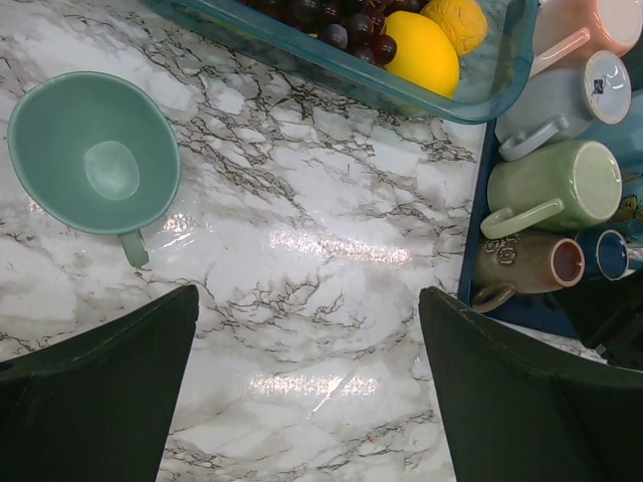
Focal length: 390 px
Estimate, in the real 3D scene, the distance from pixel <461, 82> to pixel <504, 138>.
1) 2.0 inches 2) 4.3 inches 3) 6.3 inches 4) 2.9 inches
4
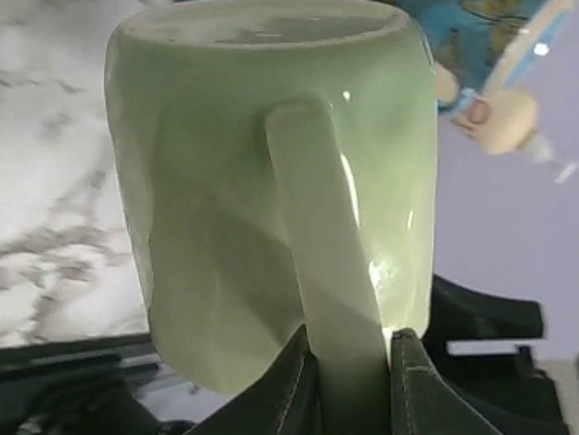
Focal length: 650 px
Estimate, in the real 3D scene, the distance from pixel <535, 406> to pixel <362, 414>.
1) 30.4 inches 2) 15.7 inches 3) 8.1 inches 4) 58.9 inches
3
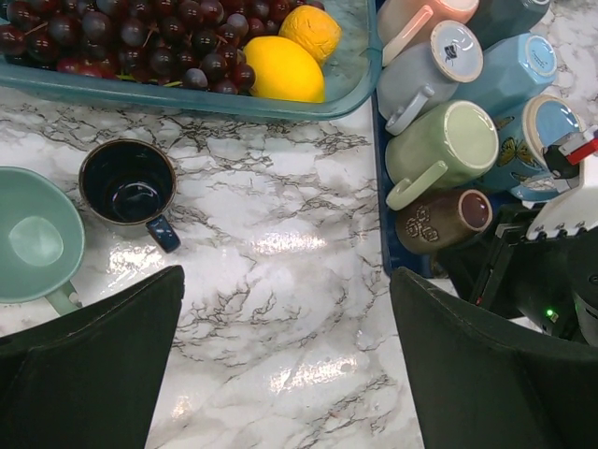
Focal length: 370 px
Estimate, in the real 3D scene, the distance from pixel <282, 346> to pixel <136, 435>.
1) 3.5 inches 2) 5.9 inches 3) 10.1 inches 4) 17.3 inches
3
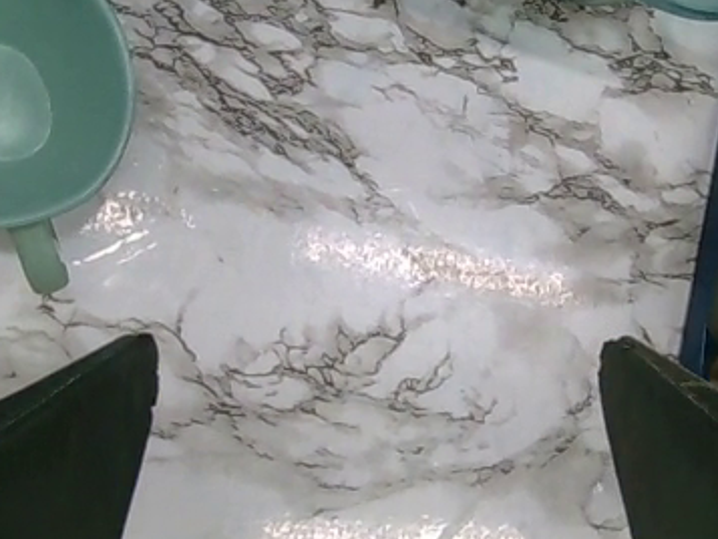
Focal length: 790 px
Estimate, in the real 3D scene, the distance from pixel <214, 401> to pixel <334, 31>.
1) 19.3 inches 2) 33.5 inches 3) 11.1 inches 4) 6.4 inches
4
